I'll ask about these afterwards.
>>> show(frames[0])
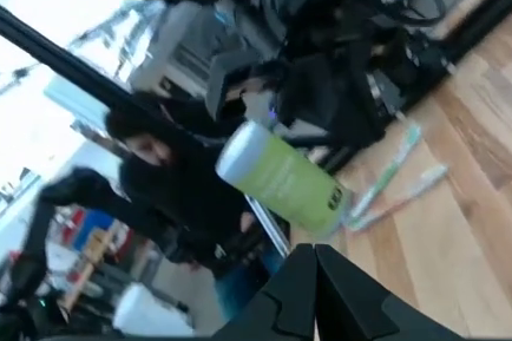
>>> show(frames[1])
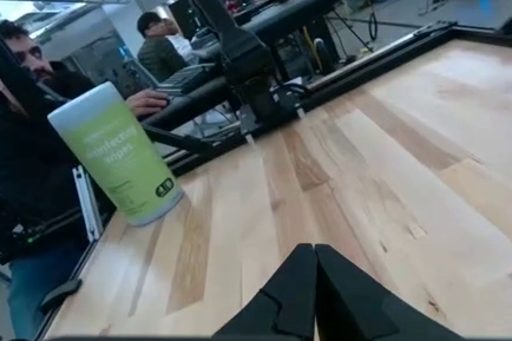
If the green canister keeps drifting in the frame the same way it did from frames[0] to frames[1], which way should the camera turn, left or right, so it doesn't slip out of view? left
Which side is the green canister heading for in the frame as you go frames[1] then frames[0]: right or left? right
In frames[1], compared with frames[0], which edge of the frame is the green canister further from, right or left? right
